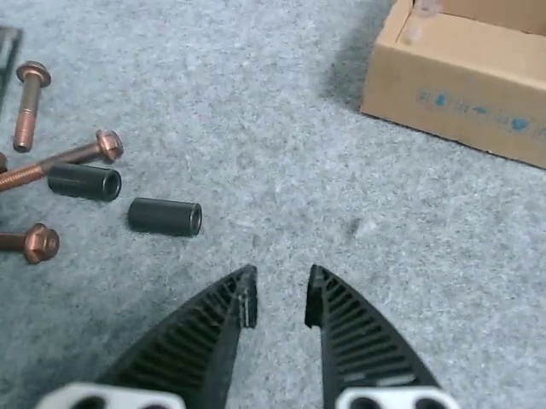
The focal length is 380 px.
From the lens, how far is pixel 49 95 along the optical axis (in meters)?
0.272

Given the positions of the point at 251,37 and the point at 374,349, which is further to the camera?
the point at 251,37

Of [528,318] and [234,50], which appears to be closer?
[528,318]

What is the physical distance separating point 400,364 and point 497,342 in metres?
0.120

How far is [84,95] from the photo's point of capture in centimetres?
27.1

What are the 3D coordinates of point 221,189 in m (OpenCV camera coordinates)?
(-0.036, -0.009, 0.225)

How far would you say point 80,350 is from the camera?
17.2 cm

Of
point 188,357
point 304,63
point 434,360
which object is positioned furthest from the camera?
point 304,63

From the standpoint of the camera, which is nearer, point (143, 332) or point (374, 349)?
point (374, 349)

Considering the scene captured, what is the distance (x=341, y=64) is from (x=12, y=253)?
0.808ft

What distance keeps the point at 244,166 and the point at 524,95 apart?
16.0 cm

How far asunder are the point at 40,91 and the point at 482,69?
28.7cm

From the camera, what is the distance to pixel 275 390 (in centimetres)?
16.4

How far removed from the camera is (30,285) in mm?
189

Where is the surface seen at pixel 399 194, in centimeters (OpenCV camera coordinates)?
(6.7, -0.6, 22.4)

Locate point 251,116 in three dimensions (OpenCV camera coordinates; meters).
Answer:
(-0.022, -0.060, 0.261)

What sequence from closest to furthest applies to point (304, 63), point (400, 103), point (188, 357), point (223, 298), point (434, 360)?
point (188, 357) < point (223, 298) < point (434, 360) < point (400, 103) < point (304, 63)

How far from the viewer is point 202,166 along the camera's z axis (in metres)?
0.235

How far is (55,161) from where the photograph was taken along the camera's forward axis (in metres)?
0.224

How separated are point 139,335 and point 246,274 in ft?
0.276

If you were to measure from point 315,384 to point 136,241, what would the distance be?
115mm

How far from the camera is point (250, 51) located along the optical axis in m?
0.303

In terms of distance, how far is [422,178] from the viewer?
0.758ft
